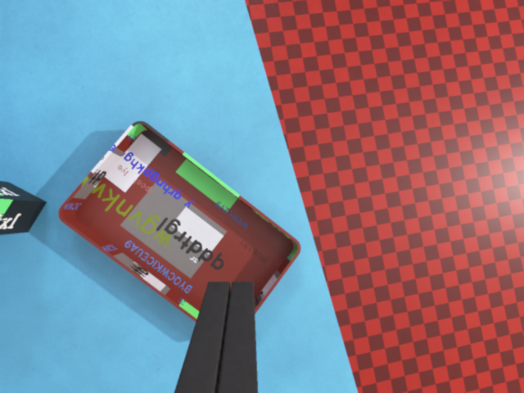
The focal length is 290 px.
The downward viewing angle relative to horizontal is 83°.
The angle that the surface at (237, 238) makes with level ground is 0°.
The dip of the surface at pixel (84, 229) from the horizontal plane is 87°.
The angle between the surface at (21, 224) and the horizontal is 90°.
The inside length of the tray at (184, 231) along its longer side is 11.4 cm.
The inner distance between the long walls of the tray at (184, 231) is 6.5 cm.
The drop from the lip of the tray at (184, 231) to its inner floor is 1.4 cm.
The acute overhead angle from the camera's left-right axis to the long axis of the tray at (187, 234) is 38°.
